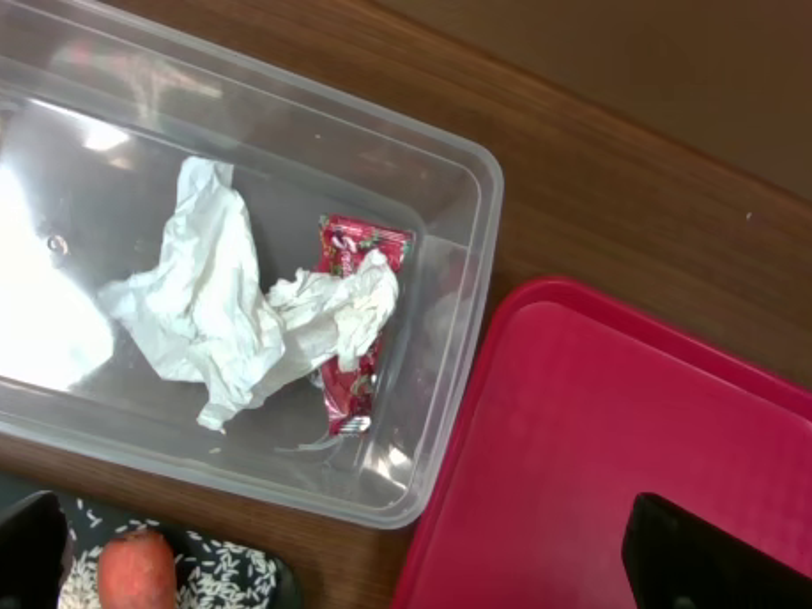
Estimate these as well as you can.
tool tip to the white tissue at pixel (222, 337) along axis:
7.9 inches
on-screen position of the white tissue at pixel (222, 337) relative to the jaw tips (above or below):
above
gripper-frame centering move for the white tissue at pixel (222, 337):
2.7 inches left, 2.8 inches down
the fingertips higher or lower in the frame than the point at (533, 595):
higher
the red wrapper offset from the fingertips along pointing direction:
10.3 inches
